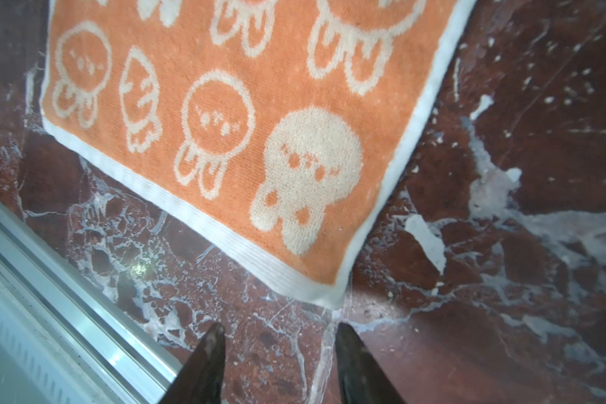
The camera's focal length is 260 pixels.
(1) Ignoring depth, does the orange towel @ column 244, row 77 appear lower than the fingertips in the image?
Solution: no
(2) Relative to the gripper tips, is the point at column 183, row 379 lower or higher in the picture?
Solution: lower
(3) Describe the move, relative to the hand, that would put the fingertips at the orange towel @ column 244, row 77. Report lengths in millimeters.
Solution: 16 left, 72 up and 91 forward
